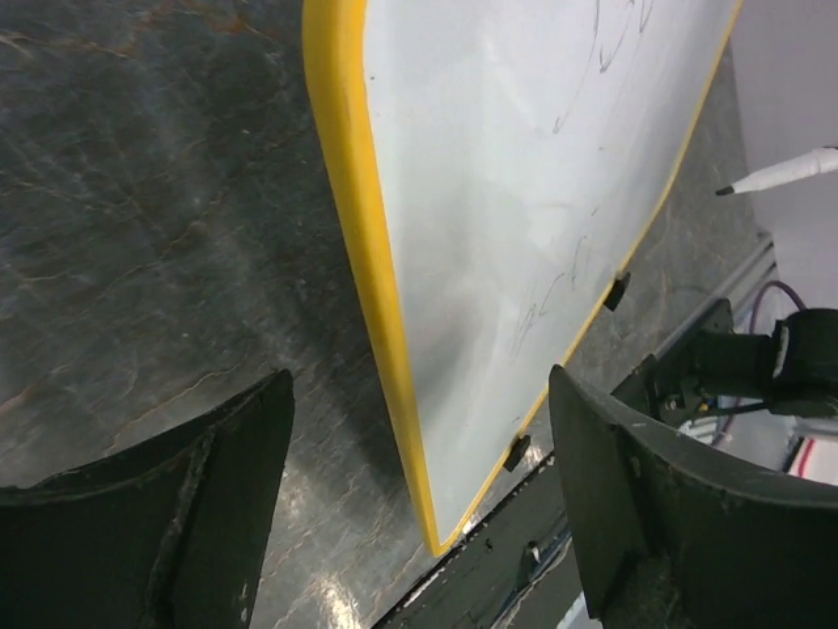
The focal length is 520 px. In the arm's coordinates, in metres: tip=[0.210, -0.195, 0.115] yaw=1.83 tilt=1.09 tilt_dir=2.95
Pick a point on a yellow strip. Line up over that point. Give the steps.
Yellow strip: pixel (333, 22)
Spot straight below the gripper: (419, 382)
Offset right in the picture ~ -0.065 m
Offset up in the picture ~ 0.050 m
Picture right, in the arm's axes = (cos(yaw), sin(yaw)) = (cos(1.83), sin(1.83)) = (-0.256, 0.967)
Picture up, in the arm's axes = (-sin(yaw), cos(yaw)) = (-0.967, -0.256)
Move = offset right * picture right + offset up * picture up = -0.065 * (-0.256, 0.967) + 0.050 * (-0.967, -0.256) = (-0.032, -0.076) m
Goal = tip + move = (0.210, -0.195) + (-0.032, -0.076) = (0.178, -0.271) m
Length of the move = sqrt((-0.032)**2 + (-0.076)**2) = 0.082 m
Lined up to begin with (within 0.02 m)? 0.082 >= 0.02, so no
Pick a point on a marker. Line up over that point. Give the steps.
Marker: pixel (792, 167)
Spot straight below the gripper: (419, 382)
Offset right in the picture ~ 0.154 m
Offset up in the picture ~ 0.083 m
Picture right, in the arm's axes = (cos(yaw), sin(yaw)) = (cos(1.83), sin(1.83)) = (-0.256, 0.967)
Picture up, in the arm's axes = (-sin(yaw), cos(yaw)) = (-0.967, -0.256)
Move = offset right * picture right + offset up * picture up = 0.154 * (-0.256, 0.967) + 0.083 * (-0.967, -0.256) = (-0.120, 0.128) m
Goal = tip + move = (0.210, -0.195) + (-0.120, 0.128) = (0.090, -0.067) m
Length of the move = sqrt((-0.120)**2 + 0.128**2) = 0.175 m
Lined up to begin with (within 0.02 m)? 0.175 >= 0.02, so no
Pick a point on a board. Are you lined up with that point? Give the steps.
Board: pixel (504, 138)
Spot straight below the gripper: (419, 382)
Offset right in the picture ~ -0.011 m (measured in the arm's xy plane; from this camera angle, the point appears right of the landing spot)
Offset up in the picture ~ 0.056 m
Picture right, in the arm's axes = (cos(yaw), sin(yaw)) = (cos(1.83), sin(1.83)) = (-0.256, 0.967)
Picture up, in the arm's axes = (-sin(yaw), cos(yaw)) = (-0.967, -0.256)
Move = offset right * picture right + offset up * picture up = -0.011 * (-0.256, 0.967) + 0.056 * (-0.967, -0.256) = (-0.051, -0.025) m
Goal = tip + move = (0.210, -0.195) + (-0.051, -0.025) = (0.159, -0.220) m
Length of the move = sqrt((-0.051)**2 + (-0.025)**2) = 0.057 m
Lined up (within 0.02 m)? 0.057 >= 0.02, so no
